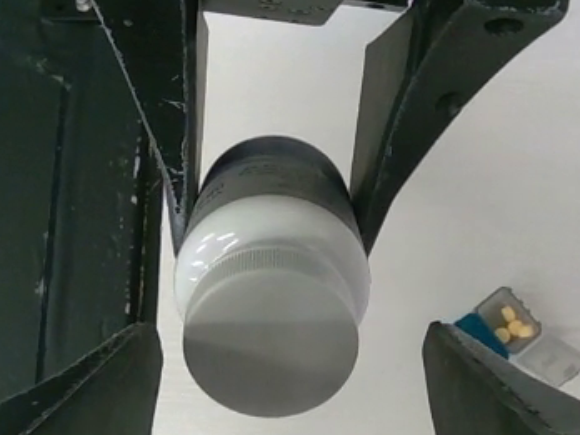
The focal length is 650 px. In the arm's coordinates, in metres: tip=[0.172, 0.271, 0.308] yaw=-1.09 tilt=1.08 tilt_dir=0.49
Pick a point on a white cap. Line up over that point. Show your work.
White cap: at (272, 330)
Going straight down, the gripper lands at: (290, 337)
Gap right in the picture ≈ -0.004 m
Gap up in the picture ≈ 0.001 m
Picture right, in the arm's axes = (cos(yaw), sin(yaw)) = (cos(-1.09), sin(-1.09)) = (0.462, -0.887)
Picture up, in the arm's axes = (-sin(yaw), cos(yaw)) = (0.887, 0.462)
Move = gap right × picture right + gap up × picture up = -0.004 × (0.462, -0.887) + 0.001 × (0.887, 0.462) = (-0.001, 0.004) m
Target = tip + move = (0.172, 0.271) + (-0.001, 0.004) = (0.171, 0.275) m
Distance to move = √((-0.001)² + 0.004²) = 0.004 m
Lined up already (within 0.02 m)? 0.004 < 0.02, so yes
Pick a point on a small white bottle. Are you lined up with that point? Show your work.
Small white bottle: at (272, 277)
Going straight down, the gripper lands at: (290, 337)
Gap right in the picture ≈ -0.003 m
Gap up in the picture ≈ 0.012 m
Picture right, in the arm's axes = (cos(yaw), sin(yaw)) = (cos(-1.09), sin(-1.09)) = (0.462, -0.887)
Picture up, in the arm's axes = (-sin(yaw), cos(yaw)) = (0.887, 0.462)
Move = gap right × picture right + gap up × picture up = -0.003 × (0.462, -0.887) + 0.012 × (0.887, 0.462) = (0.009, 0.008) m
Target = tip + move = (0.172, 0.271) + (0.009, 0.008) = (0.181, 0.279) m
Distance to move = √(0.009² + 0.008²) = 0.012 m
Lined up (within 0.02 m)? 0.012 < 0.02, so yes
